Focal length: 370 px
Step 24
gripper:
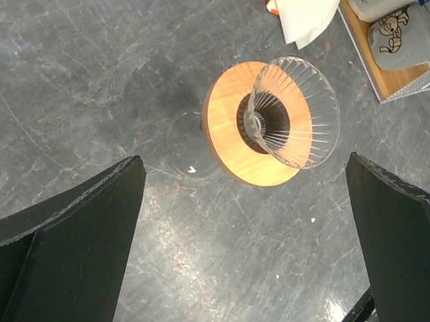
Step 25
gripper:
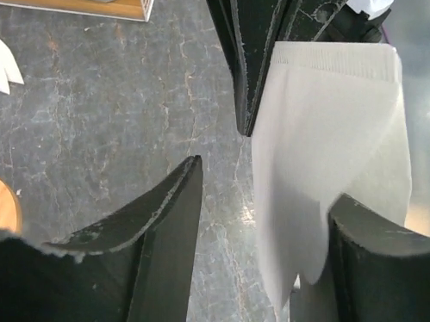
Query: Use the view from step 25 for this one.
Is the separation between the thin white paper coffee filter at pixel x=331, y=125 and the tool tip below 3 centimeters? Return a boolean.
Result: false
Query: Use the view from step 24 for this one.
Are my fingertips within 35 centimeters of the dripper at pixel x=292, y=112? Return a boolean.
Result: true
